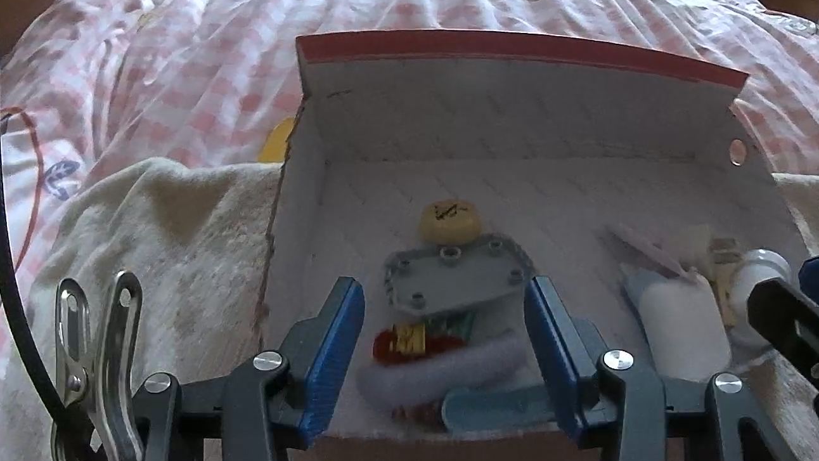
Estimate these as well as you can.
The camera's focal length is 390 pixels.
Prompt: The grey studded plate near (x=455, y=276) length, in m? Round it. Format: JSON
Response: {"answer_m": 0.07}

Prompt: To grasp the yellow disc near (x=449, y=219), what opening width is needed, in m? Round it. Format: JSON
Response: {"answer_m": 0.03}

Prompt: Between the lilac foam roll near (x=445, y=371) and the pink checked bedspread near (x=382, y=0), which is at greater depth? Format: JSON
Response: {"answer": "pink checked bedspread"}

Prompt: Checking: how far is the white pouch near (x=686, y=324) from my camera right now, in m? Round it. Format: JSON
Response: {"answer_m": 0.15}

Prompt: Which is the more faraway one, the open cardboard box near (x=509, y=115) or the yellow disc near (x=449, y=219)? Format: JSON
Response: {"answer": "open cardboard box"}

